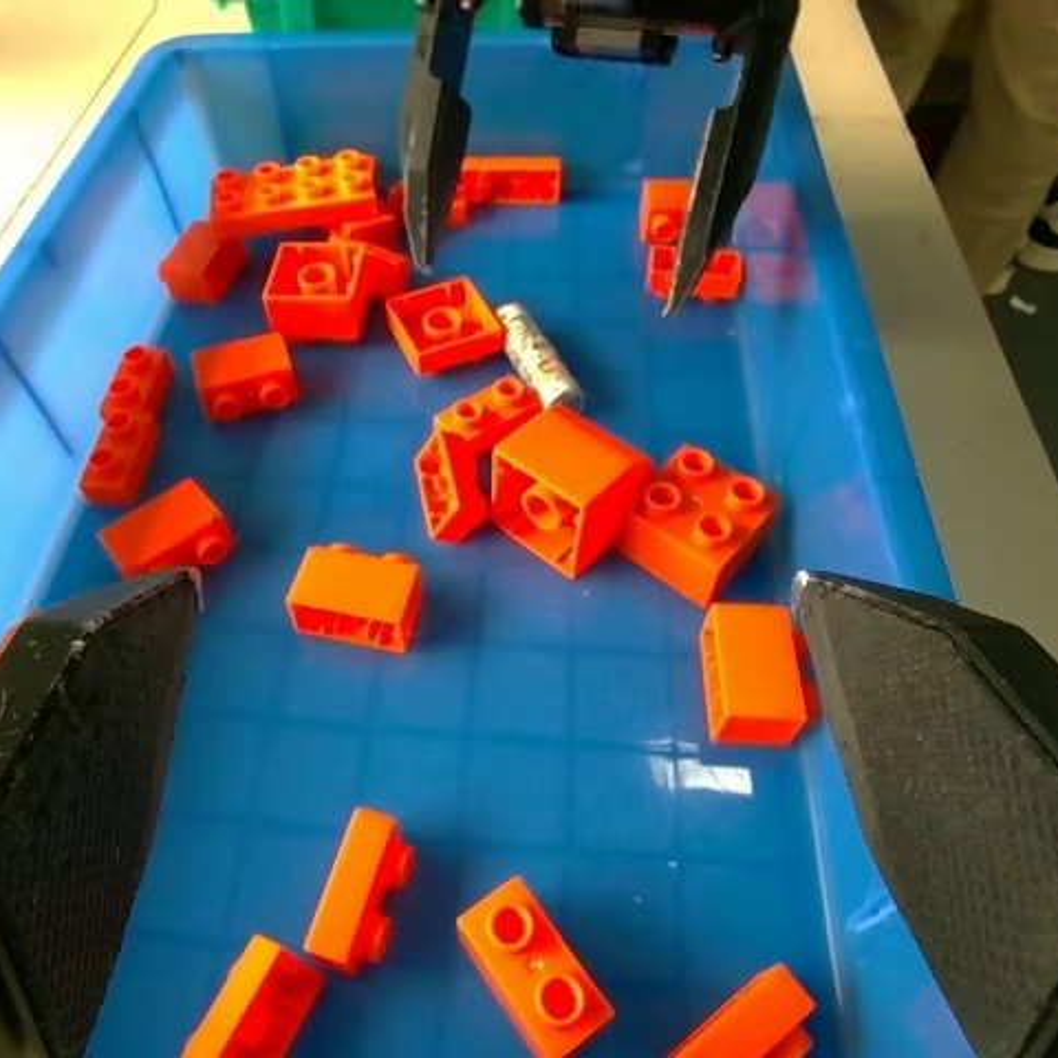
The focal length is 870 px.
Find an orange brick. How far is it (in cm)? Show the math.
Pixel: (525, 964)
Endpoints: (496, 997), (567, 946)
Size in pixels = √((567 − 496)² + (997 − 946)²) = 87 px
Physical size ≈ 1.6 cm
Depth = focal length × physical size / size in pixels = 870 × 1.6 / 87 = 16.0 cm
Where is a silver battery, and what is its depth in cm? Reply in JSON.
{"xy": [532, 351], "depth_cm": 26.3}
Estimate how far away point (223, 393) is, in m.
0.264
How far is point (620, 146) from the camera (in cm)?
32.7
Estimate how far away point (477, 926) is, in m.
0.165
